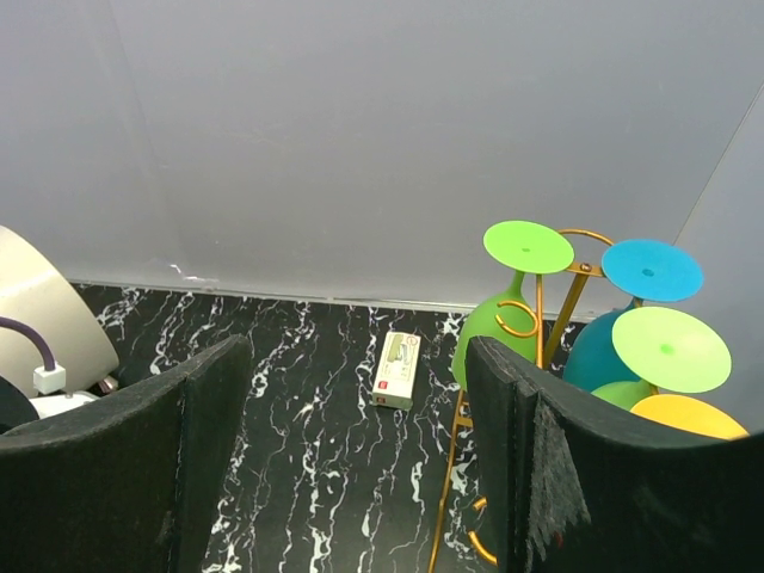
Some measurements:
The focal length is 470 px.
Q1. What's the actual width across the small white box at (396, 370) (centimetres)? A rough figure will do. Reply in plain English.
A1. The small white box at (396, 370): about 5 centimeters.

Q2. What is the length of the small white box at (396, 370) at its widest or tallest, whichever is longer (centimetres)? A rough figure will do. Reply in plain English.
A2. Roughly 12 centimeters at its longest.

